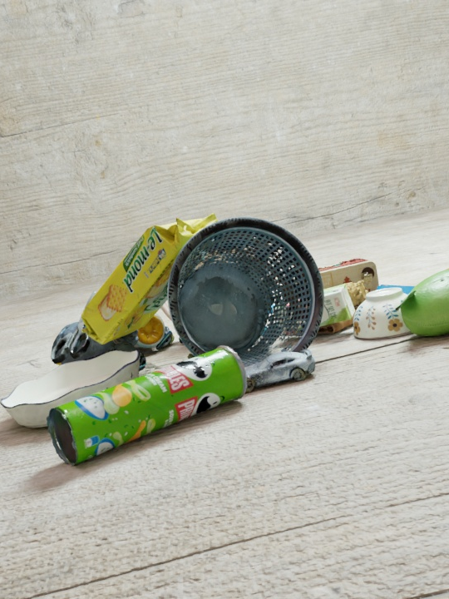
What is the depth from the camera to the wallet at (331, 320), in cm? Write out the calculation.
Edges: (317, 323), (352, 319)
Physical size across the line of sight ~ 5.9 cm
Size in pixels = sqrt((352 - 317)**2 + (323 - 319)**2) = 35 px
Focal length ~ 760 px
Distance from the camera = focal length * physical size / size in pixels = 760 * 5.9 / 35 = 128.1 cm
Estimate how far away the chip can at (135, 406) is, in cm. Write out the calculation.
Edges: (51, 441), (245, 368)
Physical size across the line of sight ~ 24.6 cm
Size in pixels = sqrt((245 - 51)**2 + (441 - 368)**2) = 207 px
Distance from the camera = focal length * physical size / size in pixels = 760 * 24.6 / 207 = 90.3 cm
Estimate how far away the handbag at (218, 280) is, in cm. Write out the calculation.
Edges: (239, 227), (239, 337)
Physical size across the line of sight ~ 20.2 cm
Size in pixels = 337 - 227 = 110 px
Distance from the camera = focal length * physical size / size in pixels = 760 * 20.2 / 110 = 139.6 cm
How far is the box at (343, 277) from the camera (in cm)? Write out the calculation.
Edges: (322, 281), (379, 281)
Physical size across the line of sight ~ 10.5 cm
Size in pixels = 379 - 322 = 57 px
Distance from the camera = focal length * physical size / size in pixels = 760 * 10.5 / 57 = 140.0 cm
